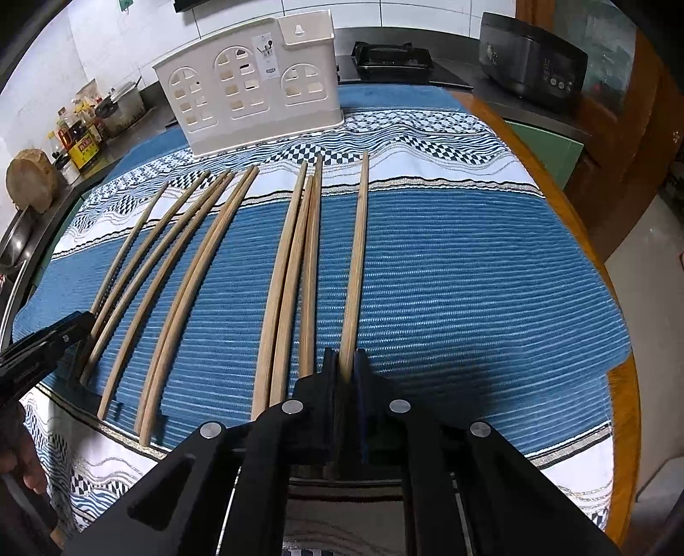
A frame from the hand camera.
1. Taking depth into account, what's the distance between the white holder seen at 252,99 and the blue cloth seen at 470,278? No need to be exact.
26 cm
2. Taking depth into account, what's the distance between the surface at 269,151 and the surface at 374,456? No need to be exact.
27 cm
3. Taking depth into account, what's the distance between the surface at 308,99 and the surface at 191,250? No need to be exact.
19 cm
